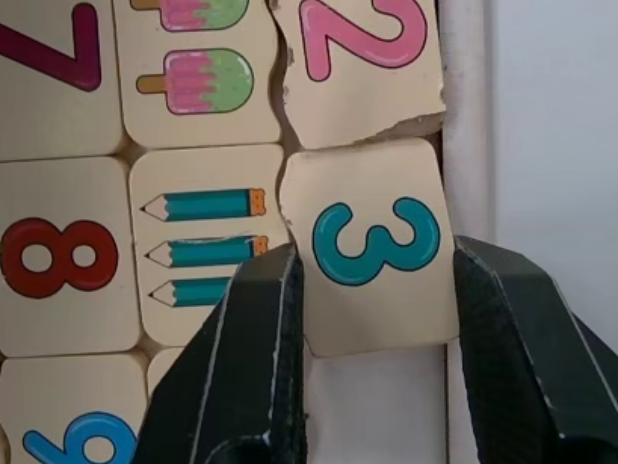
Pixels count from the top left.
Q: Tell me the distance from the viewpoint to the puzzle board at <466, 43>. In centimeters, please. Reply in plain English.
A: The range from the camera to the puzzle board at <466, 43> is 9.9cm.
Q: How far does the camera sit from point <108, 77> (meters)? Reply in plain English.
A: Looking through the camera, point <108, 77> is about 0.101m away.
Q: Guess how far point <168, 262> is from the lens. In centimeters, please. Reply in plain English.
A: Point <168, 262> has a depth from the camera of 10.5cm.
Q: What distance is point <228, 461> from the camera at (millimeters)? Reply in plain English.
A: In camera coordinates, point <228, 461> has a depth of 61mm.
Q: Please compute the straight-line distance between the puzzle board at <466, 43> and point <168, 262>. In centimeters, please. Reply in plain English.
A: The Euclidean distance from the puzzle board at <466, 43> to point <168, 262> measures 6.4cm.
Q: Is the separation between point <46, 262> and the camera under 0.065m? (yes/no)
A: no
